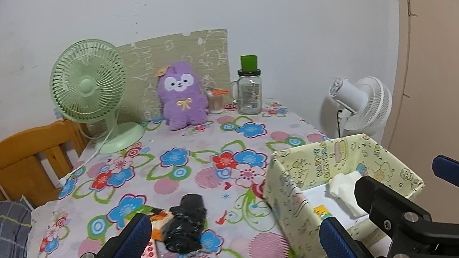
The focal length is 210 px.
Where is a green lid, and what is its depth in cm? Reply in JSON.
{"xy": [249, 63], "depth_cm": 56.7}
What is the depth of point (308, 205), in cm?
19.7
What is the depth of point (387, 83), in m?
0.944
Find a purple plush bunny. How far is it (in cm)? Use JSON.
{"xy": [184, 95], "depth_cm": 57.1}
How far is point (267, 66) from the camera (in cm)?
72.1
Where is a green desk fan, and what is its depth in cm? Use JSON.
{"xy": [89, 88], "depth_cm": 37.0}
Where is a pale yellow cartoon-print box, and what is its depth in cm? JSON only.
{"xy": [285, 187], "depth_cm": 24.1}
